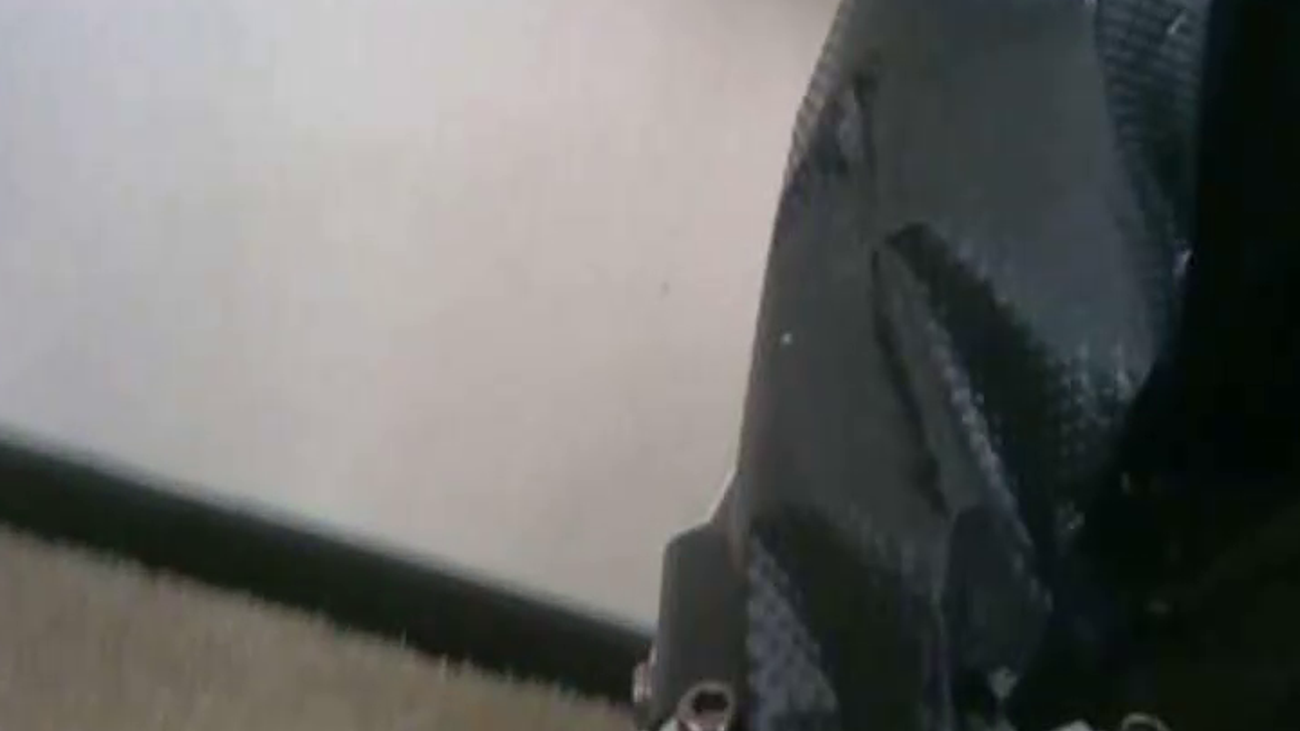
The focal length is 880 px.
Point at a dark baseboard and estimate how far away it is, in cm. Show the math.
Position in the image: (221, 544)
Opposite edges: (230, 590), (253, 512)
Size in the image = √((253 - 230)² + (590 - 512)²) = 81 px
True size ≈ 4.8 cm
Depth = focal length × true size / size in the image = 880 × 4.8 / 81 = 52.1 cm
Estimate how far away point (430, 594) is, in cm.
54.6
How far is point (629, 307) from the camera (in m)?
0.445
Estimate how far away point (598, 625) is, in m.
0.560
